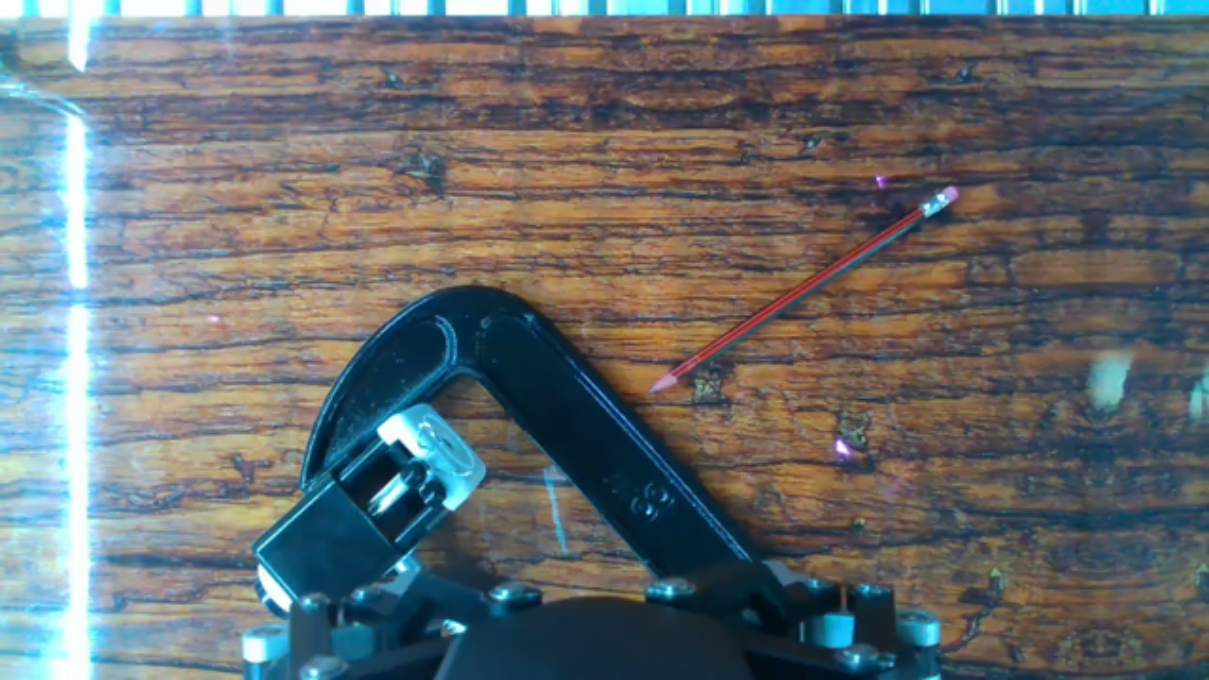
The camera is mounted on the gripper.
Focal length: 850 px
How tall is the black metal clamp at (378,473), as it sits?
9.7 cm
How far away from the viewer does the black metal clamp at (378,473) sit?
35.3 cm
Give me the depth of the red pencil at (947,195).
42.7 cm
